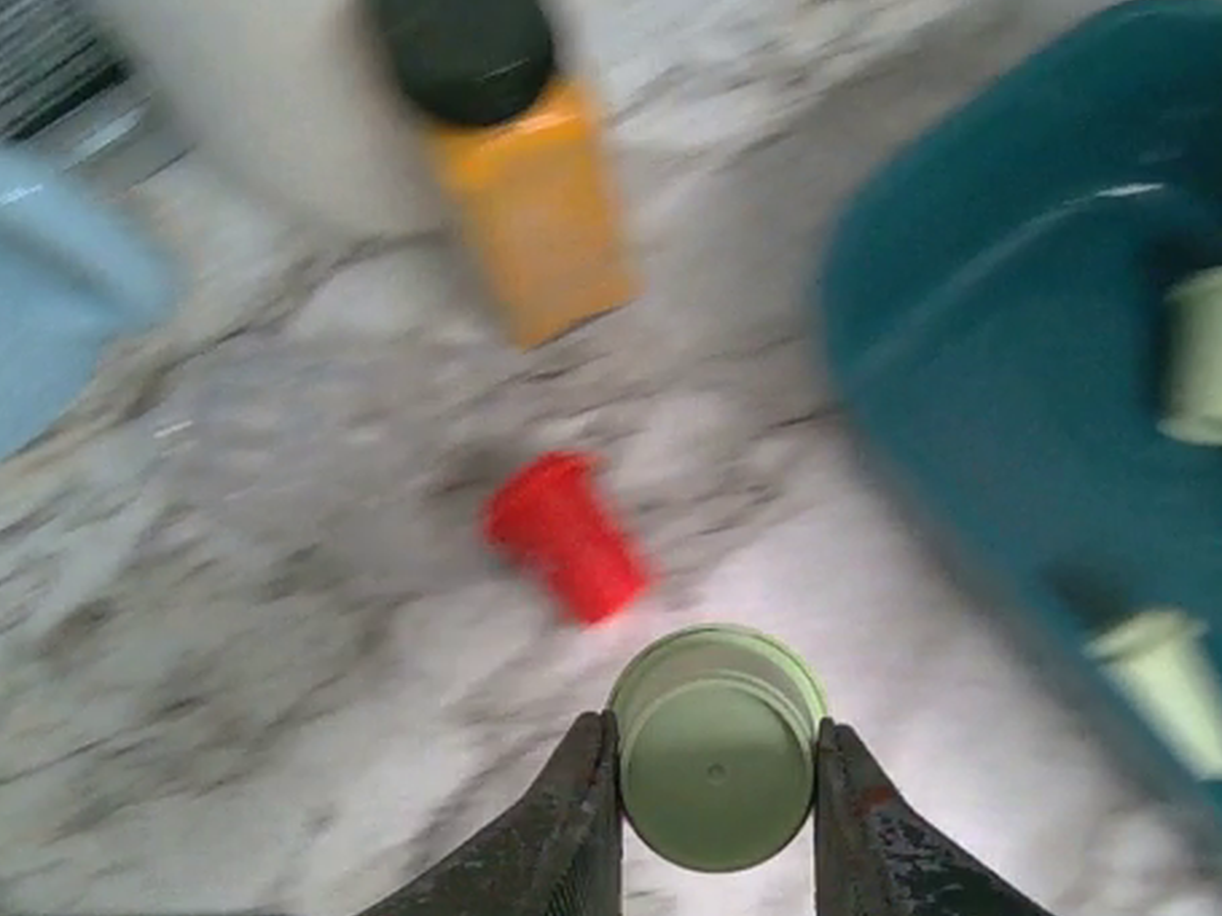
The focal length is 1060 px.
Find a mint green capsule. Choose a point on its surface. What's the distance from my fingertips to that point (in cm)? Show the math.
Where the fingertips would meet: pixel (695, 743), depth: about 15.0 cm
Mint green capsule: pixel (718, 748), depth: about 13.2 cm
Ahead = object depth - fingertip depth = 13.2 - 15.0 = -1.8 cm
Right of the fingertips: about 0.4 cm
Down from the fingertips: about -0.1 cm
Total distance = sqrt(ahead^2 + right^2 + down^2) = sqrt((-1.8)^2 + 0.4^2 + (-0.1)^2) = 1.8 cm
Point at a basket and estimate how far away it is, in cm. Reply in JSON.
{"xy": [1011, 321], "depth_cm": 31.3}
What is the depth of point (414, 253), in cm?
32.5
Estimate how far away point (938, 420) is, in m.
0.305
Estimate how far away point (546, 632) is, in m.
0.295
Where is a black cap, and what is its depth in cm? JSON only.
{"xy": [465, 41], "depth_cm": 21.9}
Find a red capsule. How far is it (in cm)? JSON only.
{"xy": [568, 533], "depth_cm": 27.2}
